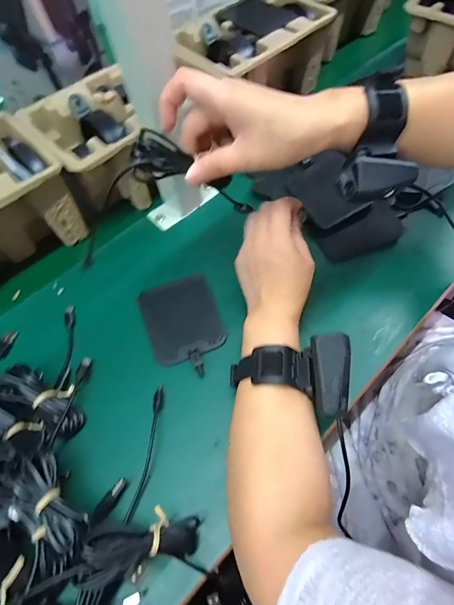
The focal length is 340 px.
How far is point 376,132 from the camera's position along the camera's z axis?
272mm

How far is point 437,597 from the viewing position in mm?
164

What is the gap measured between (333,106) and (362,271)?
0.731 ft

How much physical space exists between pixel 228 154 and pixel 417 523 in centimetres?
29.0

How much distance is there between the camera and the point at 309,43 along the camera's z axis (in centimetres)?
51.7

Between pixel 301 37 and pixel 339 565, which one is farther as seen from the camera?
pixel 301 37

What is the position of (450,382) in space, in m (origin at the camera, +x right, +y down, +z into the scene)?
(0.181, 0.065, 0.260)

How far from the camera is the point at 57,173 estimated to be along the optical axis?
386 mm

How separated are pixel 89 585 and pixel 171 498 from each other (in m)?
0.086

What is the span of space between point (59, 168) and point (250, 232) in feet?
0.708

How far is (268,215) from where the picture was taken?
331mm

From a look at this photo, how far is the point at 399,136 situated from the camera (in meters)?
0.279

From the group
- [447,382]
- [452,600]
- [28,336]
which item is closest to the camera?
[452,600]

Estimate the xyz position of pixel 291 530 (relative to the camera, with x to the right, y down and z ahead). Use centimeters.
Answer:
(4.6, 15.8, 22.8)

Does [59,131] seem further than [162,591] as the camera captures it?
Yes

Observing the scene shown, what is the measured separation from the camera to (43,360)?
38.1 cm

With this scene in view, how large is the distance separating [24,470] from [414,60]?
29.45 inches

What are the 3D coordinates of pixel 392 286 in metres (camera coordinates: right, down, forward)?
(0.217, -0.020, 0.432)

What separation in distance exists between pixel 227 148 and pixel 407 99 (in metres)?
0.143

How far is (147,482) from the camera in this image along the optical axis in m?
0.308

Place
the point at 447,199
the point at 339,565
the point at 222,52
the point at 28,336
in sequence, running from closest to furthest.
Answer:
the point at 339,565, the point at 28,336, the point at 447,199, the point at 222,52

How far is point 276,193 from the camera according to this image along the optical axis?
0.456 metres

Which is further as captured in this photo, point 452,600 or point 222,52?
point 222,52
